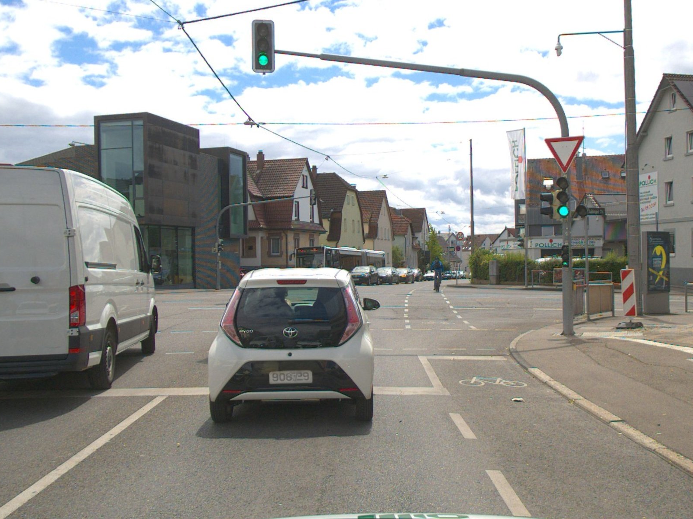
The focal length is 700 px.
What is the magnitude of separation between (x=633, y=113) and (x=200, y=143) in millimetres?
31562

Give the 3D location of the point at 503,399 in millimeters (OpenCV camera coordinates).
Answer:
(1824, 1554, 8064)

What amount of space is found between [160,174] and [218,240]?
6.36 meters

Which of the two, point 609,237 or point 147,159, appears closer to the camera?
point 147,159

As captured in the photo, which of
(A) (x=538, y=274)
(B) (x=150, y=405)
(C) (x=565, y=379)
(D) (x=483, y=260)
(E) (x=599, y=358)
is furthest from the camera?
(D) (x=483, y=260)

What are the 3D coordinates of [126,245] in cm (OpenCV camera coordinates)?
(-315, -19, 1019)

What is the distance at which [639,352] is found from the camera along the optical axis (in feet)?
35.5

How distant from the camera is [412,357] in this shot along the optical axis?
38.0ft

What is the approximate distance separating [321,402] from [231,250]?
45.7 meters

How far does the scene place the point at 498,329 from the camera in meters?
16.9

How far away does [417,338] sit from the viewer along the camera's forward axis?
14.6 metres

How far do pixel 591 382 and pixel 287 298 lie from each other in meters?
4.08

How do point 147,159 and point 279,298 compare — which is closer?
point 279,298

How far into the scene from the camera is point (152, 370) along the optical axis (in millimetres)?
10487

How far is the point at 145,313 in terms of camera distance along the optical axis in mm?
11230

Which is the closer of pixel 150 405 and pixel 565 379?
pixel 150 405

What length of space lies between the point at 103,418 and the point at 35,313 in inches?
49.8

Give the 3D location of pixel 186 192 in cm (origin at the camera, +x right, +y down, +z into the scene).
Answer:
(-1005, -401, 4444)

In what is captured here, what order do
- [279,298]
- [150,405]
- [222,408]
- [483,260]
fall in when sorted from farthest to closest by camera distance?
[483,260]
[150,405]
[279,298]
[222,408]

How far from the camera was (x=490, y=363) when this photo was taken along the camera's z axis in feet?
36.3

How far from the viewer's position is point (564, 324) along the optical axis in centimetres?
1787

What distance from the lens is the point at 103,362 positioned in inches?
328

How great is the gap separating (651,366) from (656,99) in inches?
1577
